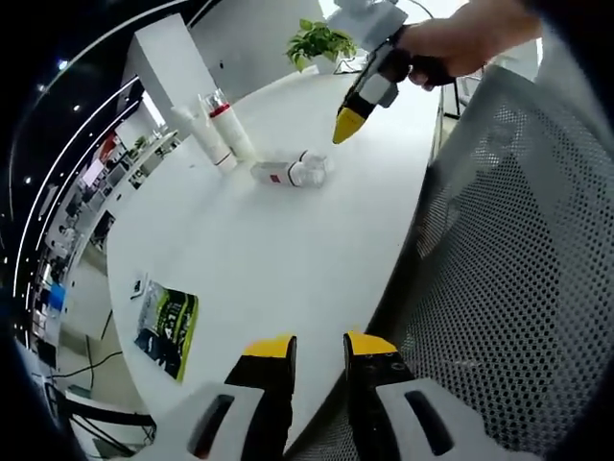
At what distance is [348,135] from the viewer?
0.20 meters

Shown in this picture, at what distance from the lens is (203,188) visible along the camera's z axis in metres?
0.37

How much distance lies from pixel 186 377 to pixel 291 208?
25.2cm

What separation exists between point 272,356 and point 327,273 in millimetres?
117

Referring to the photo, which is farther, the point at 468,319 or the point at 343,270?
the point at 343,270

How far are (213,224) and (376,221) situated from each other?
0.24 metres

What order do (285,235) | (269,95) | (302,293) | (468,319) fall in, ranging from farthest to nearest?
(269,95), (285,235), (302,293), (468,319)

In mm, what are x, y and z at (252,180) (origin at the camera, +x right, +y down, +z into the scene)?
(-109, -106, 323)

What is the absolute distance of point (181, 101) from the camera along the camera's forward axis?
165.9 cm

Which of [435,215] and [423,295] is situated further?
[435,215]

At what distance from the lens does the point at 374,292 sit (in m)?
0.17

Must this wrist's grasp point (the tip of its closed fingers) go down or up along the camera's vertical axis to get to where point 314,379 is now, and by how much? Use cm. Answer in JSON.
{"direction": "down", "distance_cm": 6.3}

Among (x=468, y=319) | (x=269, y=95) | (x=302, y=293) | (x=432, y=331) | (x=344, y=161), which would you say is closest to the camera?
(x=468, y=319)

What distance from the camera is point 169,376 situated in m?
0.16

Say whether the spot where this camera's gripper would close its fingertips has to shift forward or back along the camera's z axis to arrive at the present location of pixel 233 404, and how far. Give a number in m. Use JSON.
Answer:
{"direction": "back", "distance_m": 0.077}

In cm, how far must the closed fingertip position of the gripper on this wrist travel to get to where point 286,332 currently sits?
6.0

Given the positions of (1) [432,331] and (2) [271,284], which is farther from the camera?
(2) [271,284]

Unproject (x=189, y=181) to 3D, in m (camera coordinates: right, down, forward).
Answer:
(-0.330, -0.159, 0.434)

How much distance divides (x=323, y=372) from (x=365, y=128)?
37.8cm

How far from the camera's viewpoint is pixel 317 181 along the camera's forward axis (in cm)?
26.0

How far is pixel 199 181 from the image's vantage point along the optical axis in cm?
40.7

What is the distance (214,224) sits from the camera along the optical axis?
0.946ft

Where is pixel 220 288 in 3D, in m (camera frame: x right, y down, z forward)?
(-0.115, 0.055, 0.217)

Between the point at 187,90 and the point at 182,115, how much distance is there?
2.64 meters

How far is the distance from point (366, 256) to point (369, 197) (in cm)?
7.9

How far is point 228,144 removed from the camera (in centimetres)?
34.4

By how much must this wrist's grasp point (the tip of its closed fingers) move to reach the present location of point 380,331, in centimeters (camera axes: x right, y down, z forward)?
(5.8, 2.8, 3.5)
